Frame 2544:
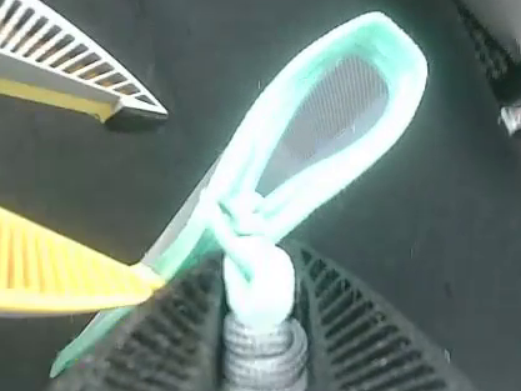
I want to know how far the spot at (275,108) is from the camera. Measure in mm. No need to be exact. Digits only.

137

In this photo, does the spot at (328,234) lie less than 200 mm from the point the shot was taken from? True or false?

false

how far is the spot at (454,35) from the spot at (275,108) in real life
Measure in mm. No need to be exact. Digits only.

452

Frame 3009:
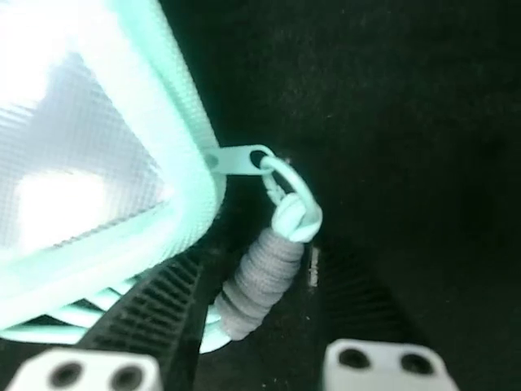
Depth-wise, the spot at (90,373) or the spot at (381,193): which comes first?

spot at (90,373)

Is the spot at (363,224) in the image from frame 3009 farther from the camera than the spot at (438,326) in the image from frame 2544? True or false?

false

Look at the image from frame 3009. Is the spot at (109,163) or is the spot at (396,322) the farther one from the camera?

spot at (109,163)

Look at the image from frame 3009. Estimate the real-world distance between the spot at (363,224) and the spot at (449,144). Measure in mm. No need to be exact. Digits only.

36

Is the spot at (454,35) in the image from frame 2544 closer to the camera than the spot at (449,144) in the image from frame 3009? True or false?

false

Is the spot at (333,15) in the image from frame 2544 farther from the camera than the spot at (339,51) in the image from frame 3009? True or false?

true

